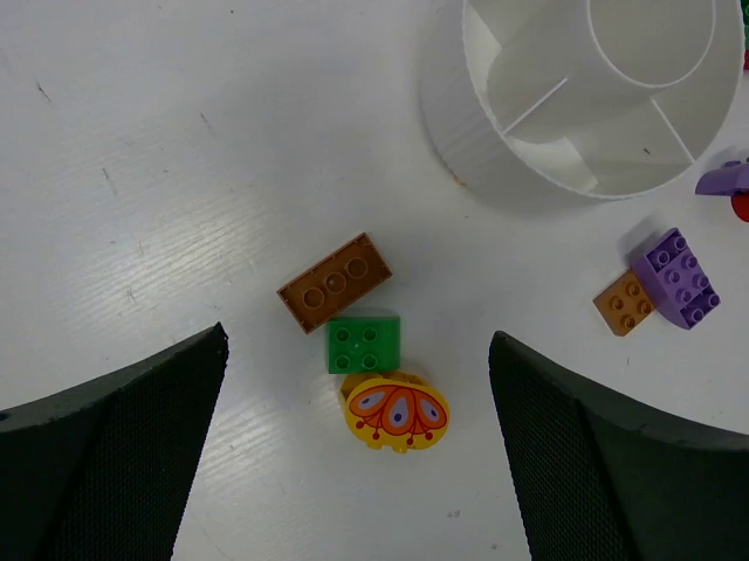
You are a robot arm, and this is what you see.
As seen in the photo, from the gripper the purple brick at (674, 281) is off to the right.
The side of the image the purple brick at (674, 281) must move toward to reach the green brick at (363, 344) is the left.
